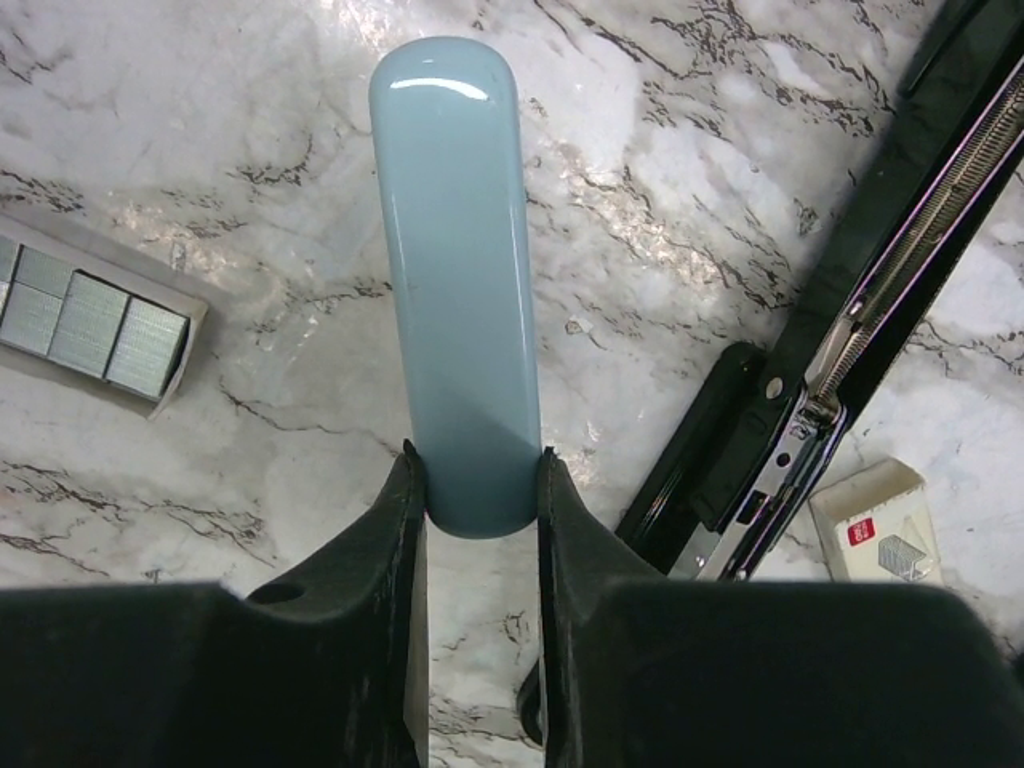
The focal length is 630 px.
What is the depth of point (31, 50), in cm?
13.2
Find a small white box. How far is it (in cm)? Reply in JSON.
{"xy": [872, 519], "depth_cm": 18.9}
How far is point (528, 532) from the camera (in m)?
0.193
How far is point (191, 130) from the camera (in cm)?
14.2
